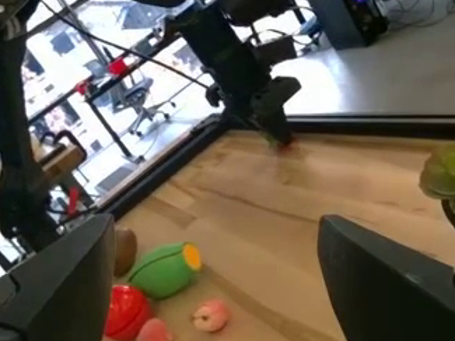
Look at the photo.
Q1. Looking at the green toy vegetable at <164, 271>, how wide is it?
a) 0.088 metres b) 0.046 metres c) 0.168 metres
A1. b)

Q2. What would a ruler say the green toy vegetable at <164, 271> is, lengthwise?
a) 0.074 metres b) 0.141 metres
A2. a)

